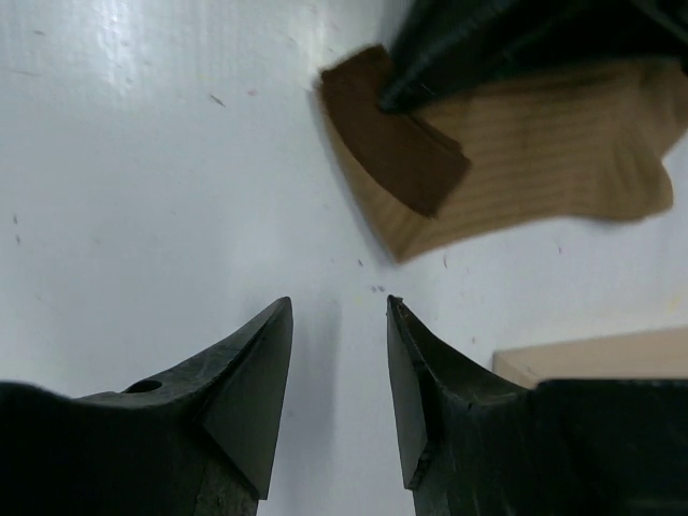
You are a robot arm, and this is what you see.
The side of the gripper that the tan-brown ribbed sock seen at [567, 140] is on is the right.
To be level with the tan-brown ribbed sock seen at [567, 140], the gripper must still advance 9.3 centimetres.
